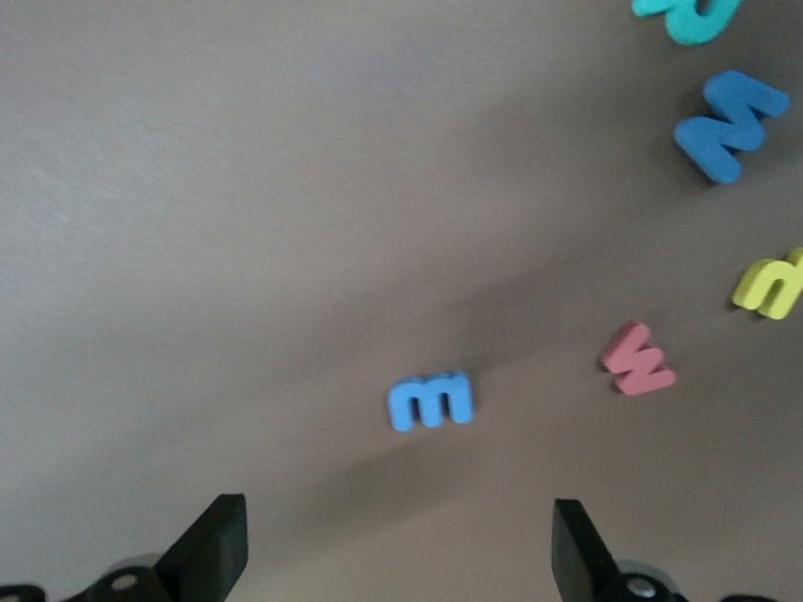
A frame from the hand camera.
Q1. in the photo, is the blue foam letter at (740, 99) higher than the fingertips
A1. Yes.

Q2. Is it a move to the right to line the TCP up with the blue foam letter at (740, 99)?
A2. yes

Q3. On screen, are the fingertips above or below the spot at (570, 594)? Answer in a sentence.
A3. In the picture, the fingertips are above the spot at (570, 594).

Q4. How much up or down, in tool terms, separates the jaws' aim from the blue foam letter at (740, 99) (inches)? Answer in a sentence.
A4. In the tool frame, the blue foam letter at (740, 99)'s up/down displacement from the approach line is 5.9 inches up.

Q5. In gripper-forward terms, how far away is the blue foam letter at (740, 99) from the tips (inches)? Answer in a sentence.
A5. Depth-wise, along the approach, the blue foam letter at (740, 99) lies in front of the fingers by 2.1 inches.

